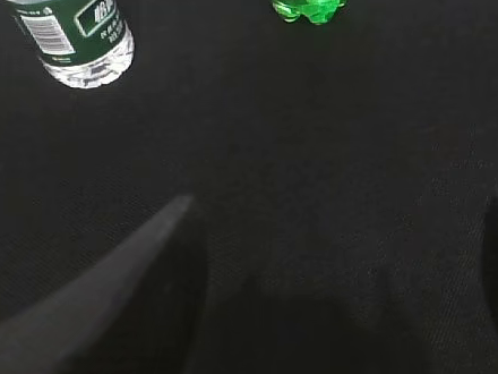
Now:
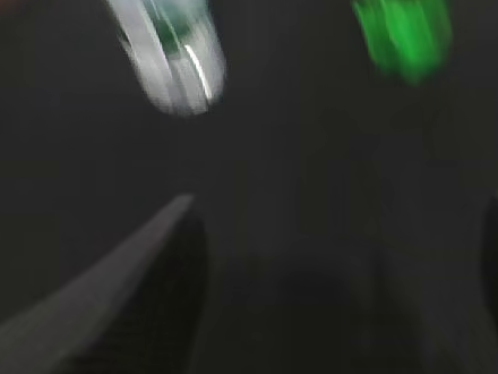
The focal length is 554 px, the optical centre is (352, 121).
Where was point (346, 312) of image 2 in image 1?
[264, 175]
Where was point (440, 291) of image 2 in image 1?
[348, 141]
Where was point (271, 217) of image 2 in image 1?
[179, 112]
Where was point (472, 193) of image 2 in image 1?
[367, 55]
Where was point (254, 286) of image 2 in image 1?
[172, 172]
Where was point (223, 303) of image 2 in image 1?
[144, 192]
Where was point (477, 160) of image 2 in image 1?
[368, 27]
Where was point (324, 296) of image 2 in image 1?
[240, 167]
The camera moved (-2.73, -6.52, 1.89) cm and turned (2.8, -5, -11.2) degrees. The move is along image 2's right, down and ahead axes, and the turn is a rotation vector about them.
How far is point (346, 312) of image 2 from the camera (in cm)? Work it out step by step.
Same point in image 1: (264, 175)
Lens distortion: small
Corrected for the turn = (264, 175) rotated by (-2.8, 5, 11.2) degrees = (301, 188)
Parallax in y = 188 − 312 = -124 px
Pixels from centre = 188 − 121 = 67 px
Depth = (focal length × move down − pixels from centre × move ahead) ÷ parallax = (554 × (-6.52) − 67 × 1.89) ÷ (-124) = (-3612.08 − 126.63) ÷ (-124) = -3738.71 ÷ (-124) = 30.2 cm
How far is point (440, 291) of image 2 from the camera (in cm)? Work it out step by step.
Same point in image 1: (348, 141)
Lens distortion: small
Corrected for the turn = (348, 141) rotated by (-2.8, 5, 11.2) degrees = (390, 172)
Parallax in y = 172 − 291 = -119 px
Pixels from centre = 172 − 121 = 51 px
Depth = (focal length × move down − pixels from centre × move ahead) ÷ parallax = (554 × (-6.52) − 51 × 1.89) ÷ (-119) = (-3612.08 − 96.39) ÷ (-119) = -3708.47 ÷ (-119) = 31.2 cm
